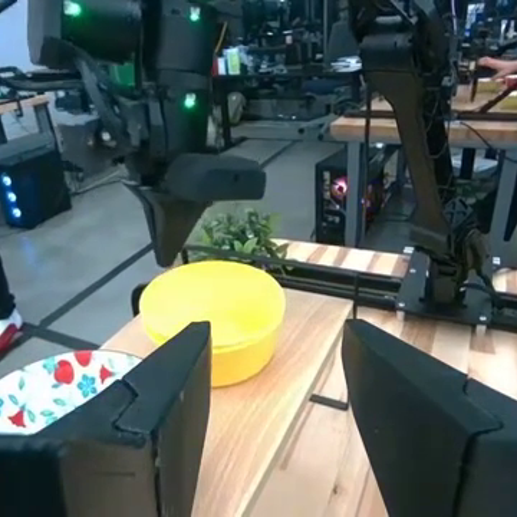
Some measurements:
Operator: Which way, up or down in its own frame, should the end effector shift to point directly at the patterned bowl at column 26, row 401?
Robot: Down.
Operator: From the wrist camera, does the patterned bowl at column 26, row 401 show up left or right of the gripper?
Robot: Left.
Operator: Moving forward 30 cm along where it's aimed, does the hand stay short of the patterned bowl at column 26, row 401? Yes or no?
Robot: No.
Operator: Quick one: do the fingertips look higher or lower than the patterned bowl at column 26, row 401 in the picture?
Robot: Higher.
